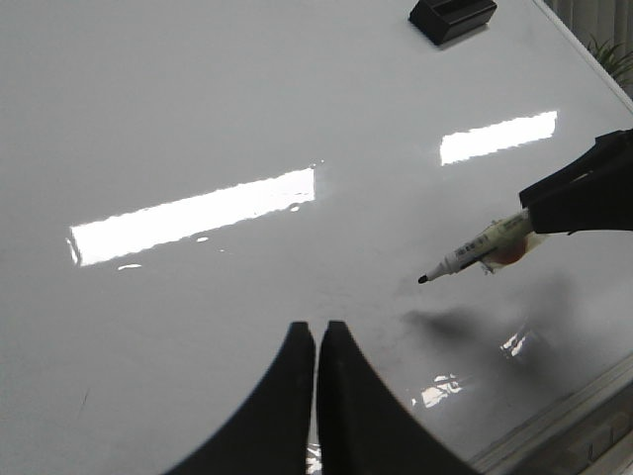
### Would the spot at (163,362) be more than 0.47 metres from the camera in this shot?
no

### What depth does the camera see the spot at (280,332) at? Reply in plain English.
The z-distance from the camera to the spot at (280,332) is 0.321 metres.

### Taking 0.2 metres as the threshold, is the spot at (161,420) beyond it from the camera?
yes

